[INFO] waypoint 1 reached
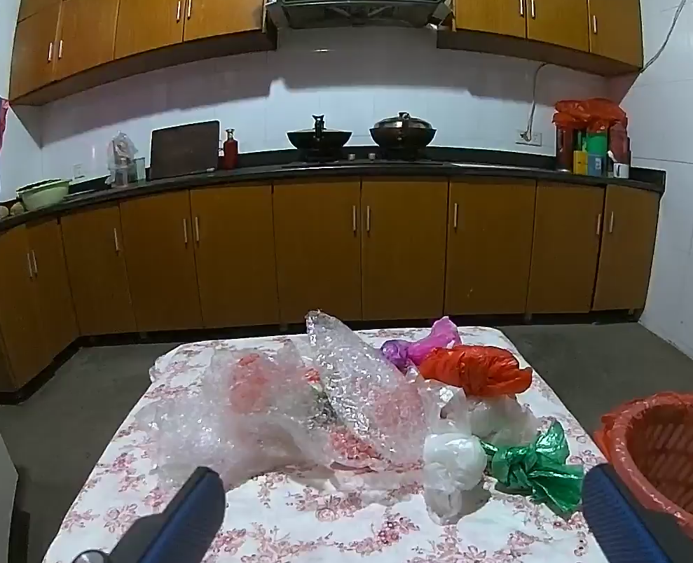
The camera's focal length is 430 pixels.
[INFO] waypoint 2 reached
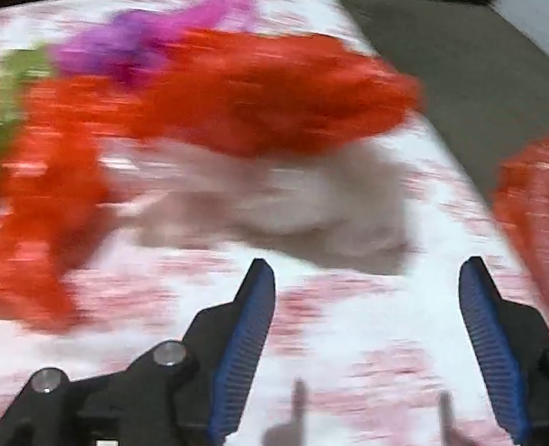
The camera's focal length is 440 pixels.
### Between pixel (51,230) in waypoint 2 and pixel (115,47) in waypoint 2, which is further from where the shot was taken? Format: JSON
{"value": "pixel (115,47) in waypoint 2"}

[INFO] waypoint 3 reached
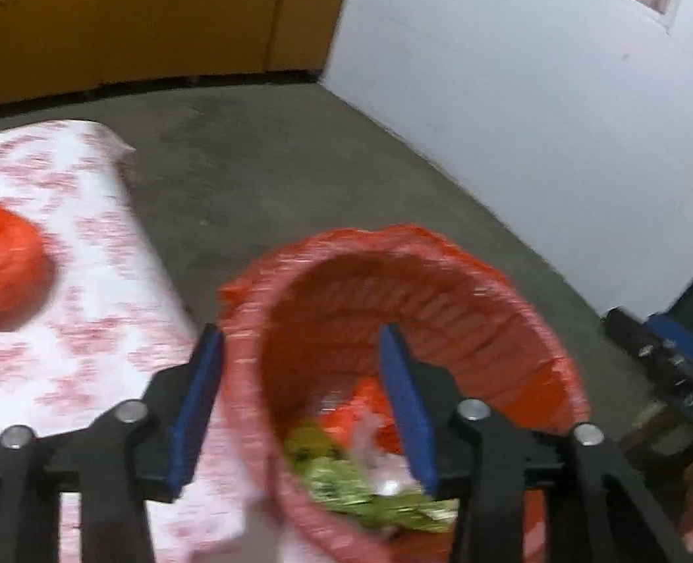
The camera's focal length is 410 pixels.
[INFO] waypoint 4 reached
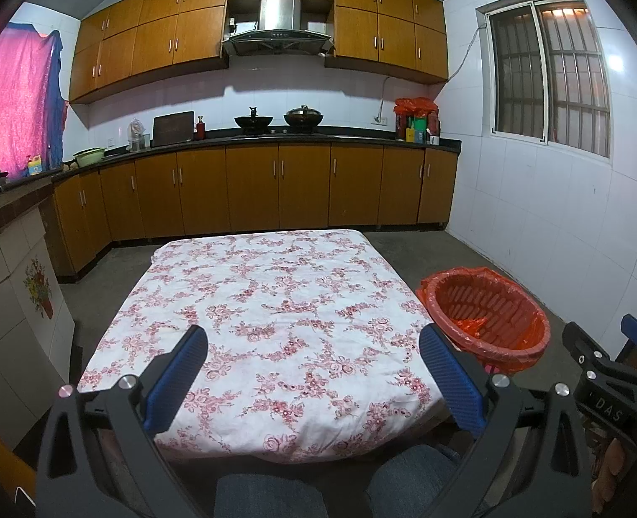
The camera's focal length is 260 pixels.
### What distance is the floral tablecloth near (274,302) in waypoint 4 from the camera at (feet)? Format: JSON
{"value_ft": 1.4}

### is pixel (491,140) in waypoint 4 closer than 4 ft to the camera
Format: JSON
{"value": false}

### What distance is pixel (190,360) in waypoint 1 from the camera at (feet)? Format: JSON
{"value_ft": 2.1}

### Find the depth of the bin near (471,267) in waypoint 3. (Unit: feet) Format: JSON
{"value_ft": 1.2}

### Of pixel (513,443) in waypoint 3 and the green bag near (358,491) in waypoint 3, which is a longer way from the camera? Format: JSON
{"value": "green bag near (358,491) in waypoint 3"}

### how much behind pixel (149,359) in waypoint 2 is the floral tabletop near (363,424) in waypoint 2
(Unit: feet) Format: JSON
{"value_ft": 0.3}

